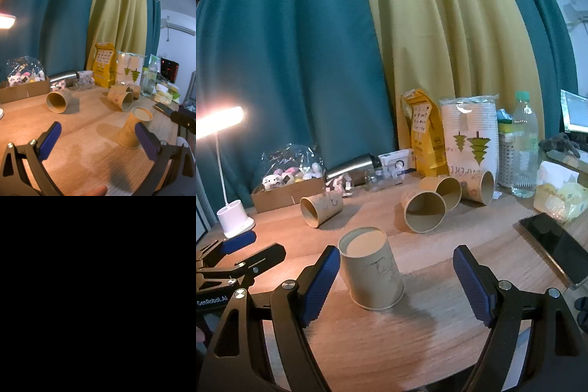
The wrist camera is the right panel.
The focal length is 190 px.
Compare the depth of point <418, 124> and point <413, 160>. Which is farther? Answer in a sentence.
My answer is point <413, 160>.
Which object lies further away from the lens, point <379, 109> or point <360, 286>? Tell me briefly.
Point <379, 109>, by depth.
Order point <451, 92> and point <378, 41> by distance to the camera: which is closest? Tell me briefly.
Point <378, 41>, by the look of it.
